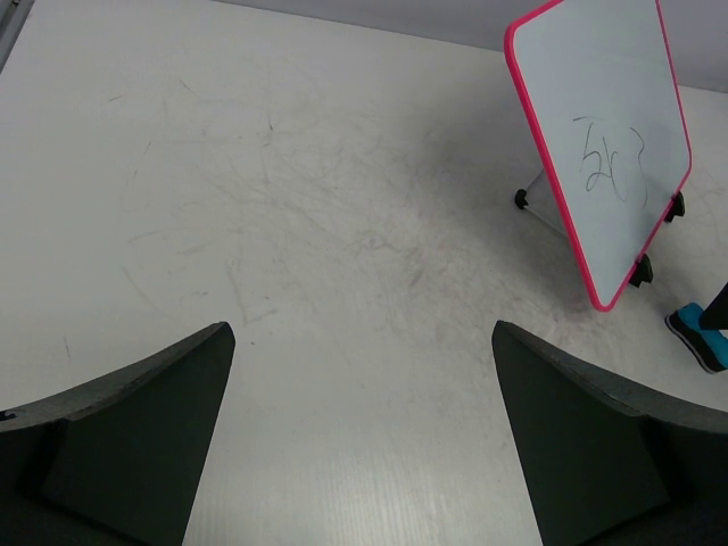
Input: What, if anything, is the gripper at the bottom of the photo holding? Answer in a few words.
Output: Nothing
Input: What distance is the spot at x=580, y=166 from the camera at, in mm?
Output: Around 405 millimetres.
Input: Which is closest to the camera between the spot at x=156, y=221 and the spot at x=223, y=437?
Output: The spot at x=223, y=437.
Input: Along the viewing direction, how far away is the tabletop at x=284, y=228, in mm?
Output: Around 425 millimetres.
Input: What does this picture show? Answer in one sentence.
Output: Two dark gripper fingers are over a scuffed, pale tabletop, with a small pink-edged whiteboard on a stand and a blue and black eraser-like object at the right.
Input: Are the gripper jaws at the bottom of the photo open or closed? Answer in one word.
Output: Open
